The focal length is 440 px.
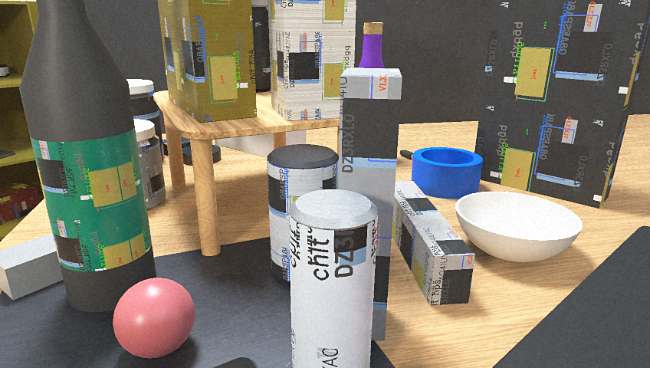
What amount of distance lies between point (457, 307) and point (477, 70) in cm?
80.9

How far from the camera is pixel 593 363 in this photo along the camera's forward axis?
310mm

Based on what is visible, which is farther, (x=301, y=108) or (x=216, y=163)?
(x=216, y=163)

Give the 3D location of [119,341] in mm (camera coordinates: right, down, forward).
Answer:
(-143, 110, 309)

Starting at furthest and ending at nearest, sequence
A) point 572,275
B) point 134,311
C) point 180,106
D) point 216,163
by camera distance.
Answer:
point 216,163 > point 180,106 > point 572,275 > point 134,311

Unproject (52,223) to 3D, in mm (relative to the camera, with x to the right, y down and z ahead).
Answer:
(-221, 32, 360)

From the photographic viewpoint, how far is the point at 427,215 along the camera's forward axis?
0.45m

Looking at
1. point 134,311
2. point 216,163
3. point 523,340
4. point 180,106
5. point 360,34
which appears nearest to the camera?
point 134,311

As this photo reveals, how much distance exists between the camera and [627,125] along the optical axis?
107.2cm

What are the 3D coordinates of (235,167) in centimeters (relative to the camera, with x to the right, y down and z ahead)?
(-15.1, -2.8, 75.0)

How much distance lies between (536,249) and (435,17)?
2.370 ft

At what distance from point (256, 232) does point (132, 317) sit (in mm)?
229

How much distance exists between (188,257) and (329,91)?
22.7 centimetres

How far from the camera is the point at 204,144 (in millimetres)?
429

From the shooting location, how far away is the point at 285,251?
40.7 centimetres

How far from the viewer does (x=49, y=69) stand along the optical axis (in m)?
0.32

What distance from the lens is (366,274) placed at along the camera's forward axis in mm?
260

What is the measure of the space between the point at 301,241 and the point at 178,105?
33.2 cm

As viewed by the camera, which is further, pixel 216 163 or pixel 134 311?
pixel 216 163

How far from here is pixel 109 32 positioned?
0.88 m

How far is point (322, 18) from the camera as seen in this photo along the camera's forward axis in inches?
16.84

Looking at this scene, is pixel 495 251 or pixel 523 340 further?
pixel 495 251

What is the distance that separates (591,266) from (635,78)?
0.27m
